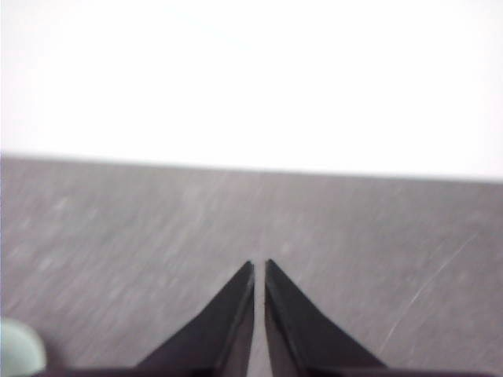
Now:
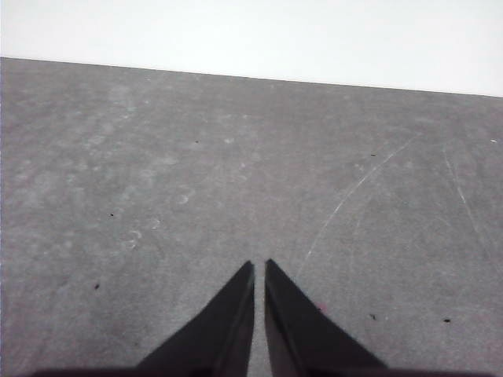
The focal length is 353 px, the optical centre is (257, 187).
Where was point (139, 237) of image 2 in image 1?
hidden
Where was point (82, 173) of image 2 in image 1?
[162, 286]
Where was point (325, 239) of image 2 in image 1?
hidden
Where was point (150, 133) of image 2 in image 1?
[217, 240]
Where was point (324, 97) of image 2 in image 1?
[375, 195]
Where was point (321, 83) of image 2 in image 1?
[372, 178]
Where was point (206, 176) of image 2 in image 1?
hidden
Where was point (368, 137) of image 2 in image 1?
[420, 242]
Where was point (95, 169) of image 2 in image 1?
[173, 281]
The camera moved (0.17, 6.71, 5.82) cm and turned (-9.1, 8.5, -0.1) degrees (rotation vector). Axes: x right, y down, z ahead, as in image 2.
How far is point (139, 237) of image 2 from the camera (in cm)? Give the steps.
Same point in image 1: hidden, so can't triangulate
Depth ≈ 30.3 cm
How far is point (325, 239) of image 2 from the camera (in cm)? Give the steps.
Same point in image 1: hidden, so can't triangulate
Depth ≈ 31.9 cm
